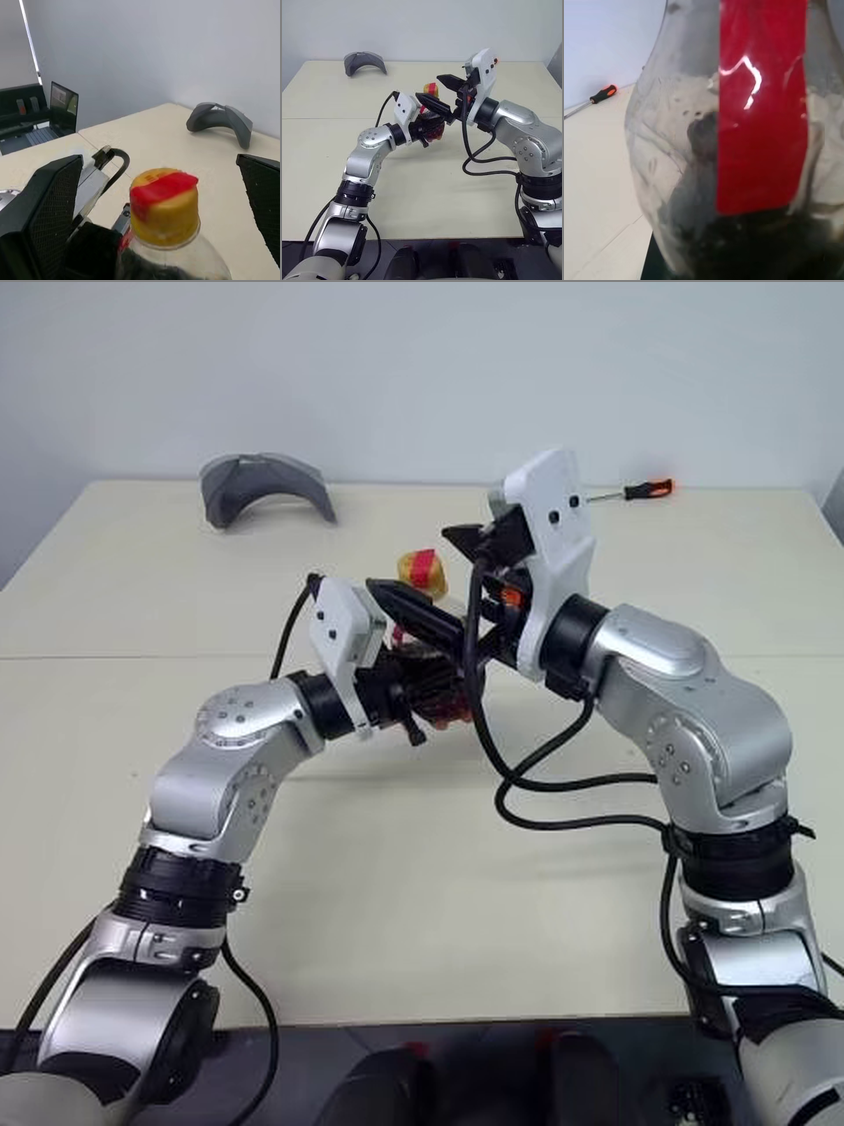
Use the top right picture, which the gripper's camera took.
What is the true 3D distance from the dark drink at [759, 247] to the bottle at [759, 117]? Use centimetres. 4.1 centimetres
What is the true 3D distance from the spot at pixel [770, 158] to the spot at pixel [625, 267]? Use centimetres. 19.8 centimetres
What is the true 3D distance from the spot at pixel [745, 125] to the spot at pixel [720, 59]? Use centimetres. 2.5 centimetres
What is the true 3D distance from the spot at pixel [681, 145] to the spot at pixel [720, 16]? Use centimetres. 8.0 centimetres
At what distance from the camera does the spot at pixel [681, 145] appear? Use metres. 0.142 metres
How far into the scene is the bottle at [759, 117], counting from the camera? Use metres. 0.076 metres
